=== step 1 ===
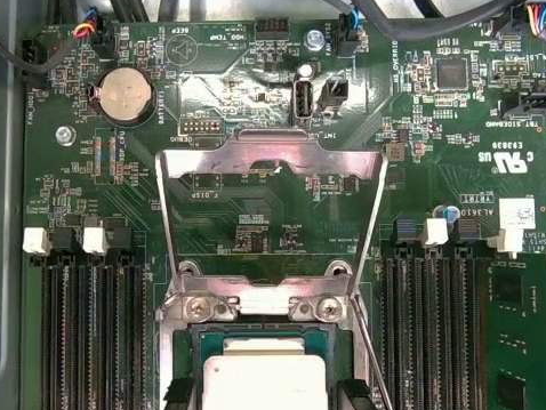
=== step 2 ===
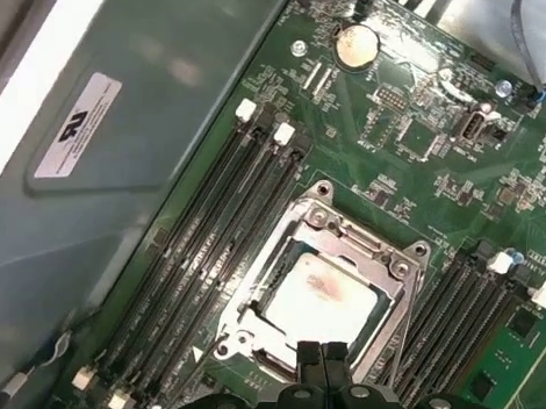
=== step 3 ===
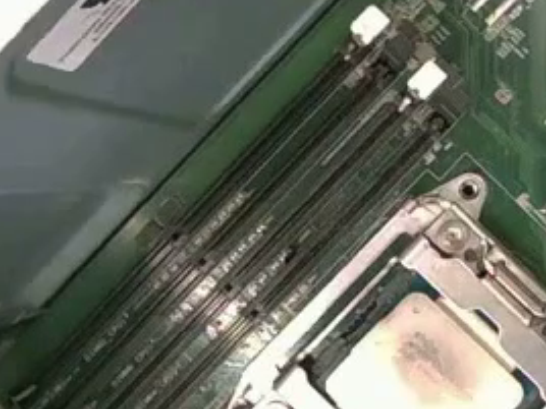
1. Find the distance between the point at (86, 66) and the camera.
133 mm
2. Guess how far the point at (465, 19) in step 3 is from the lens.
218 mm
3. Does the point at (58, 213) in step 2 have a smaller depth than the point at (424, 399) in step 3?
yep
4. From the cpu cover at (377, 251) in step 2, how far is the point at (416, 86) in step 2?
82 mm
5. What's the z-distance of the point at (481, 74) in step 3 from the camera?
218 mm
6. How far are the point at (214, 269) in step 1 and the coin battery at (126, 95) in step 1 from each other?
72 mm
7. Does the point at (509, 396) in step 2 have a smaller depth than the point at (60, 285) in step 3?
yep
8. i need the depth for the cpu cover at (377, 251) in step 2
218 mm
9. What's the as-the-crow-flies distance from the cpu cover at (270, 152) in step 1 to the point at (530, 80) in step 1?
102 mm
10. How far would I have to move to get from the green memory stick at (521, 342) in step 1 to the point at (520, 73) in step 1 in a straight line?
99 mm
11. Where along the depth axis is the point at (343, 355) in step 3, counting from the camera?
223 mm
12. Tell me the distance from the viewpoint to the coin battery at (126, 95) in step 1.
164 mm
